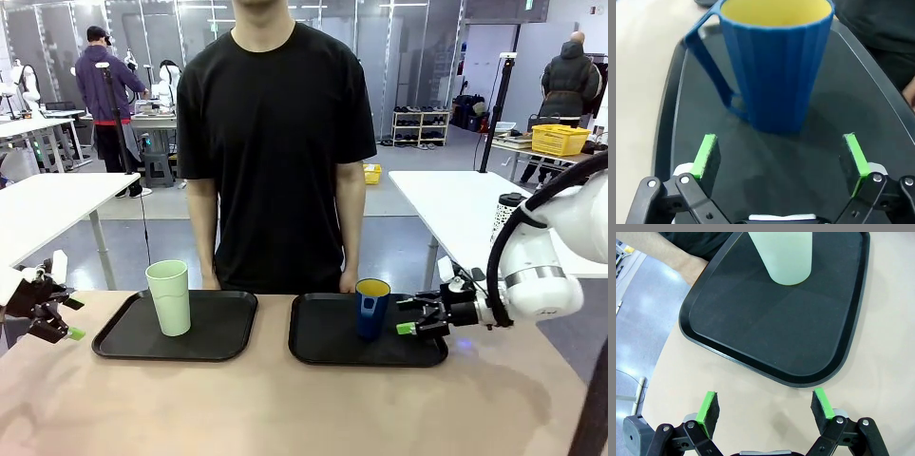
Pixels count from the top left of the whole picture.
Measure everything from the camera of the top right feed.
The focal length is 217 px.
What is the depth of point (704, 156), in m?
0.106
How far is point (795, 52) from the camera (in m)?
0.133
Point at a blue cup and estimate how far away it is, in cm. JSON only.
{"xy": [775, 53], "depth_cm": 13.1}
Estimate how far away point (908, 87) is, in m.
0.382
